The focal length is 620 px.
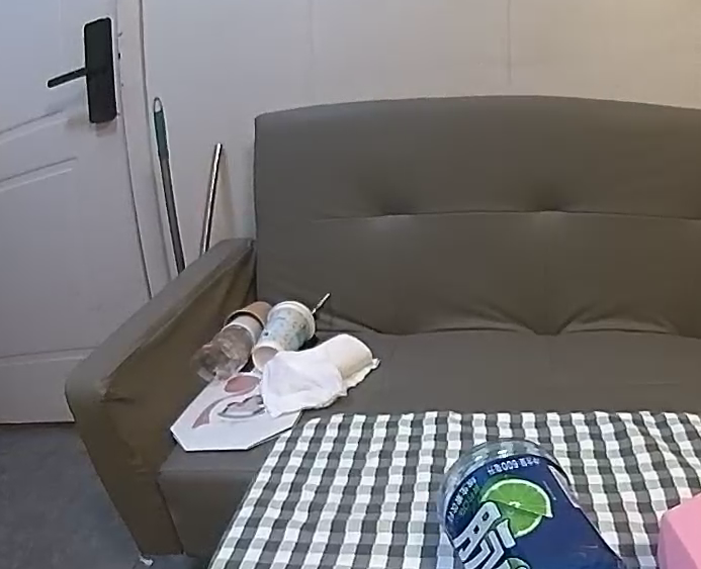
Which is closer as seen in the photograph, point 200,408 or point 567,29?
point 200,408

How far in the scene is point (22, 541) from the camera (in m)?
1.210

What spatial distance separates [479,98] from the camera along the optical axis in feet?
3.750

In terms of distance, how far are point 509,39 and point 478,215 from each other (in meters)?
0.375

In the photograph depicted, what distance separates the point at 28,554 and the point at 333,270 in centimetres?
90.2

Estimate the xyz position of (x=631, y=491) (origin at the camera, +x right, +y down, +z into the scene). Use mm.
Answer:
(175, 126, 344)

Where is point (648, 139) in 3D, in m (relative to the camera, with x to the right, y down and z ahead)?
(0.529, -0.297, 1.054)

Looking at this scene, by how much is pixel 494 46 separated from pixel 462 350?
612 mm

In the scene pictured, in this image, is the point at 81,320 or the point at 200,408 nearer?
the point at 200,408

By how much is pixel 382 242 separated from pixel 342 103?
0.980 feet

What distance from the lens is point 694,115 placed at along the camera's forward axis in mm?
1026

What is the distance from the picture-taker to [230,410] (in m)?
0.955

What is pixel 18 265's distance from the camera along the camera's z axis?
1.577 meters

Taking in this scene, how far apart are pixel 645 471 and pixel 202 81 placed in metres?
1.246

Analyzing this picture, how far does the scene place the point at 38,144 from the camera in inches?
57.32

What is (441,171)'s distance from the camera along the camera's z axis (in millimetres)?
1158

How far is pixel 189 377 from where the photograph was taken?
3.371 feet

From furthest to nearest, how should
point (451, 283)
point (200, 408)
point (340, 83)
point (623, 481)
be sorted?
point (340, 83), point (451, 283), point (200, 408), point (623, 481)

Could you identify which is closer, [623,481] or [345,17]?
[623,481]

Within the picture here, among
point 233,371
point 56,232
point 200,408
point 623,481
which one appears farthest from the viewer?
point 56,232

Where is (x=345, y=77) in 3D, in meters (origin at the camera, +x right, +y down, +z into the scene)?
(-0.028, -0.433, 1.254)

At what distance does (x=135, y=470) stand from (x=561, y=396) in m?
0.647

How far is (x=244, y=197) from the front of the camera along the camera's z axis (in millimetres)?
1373
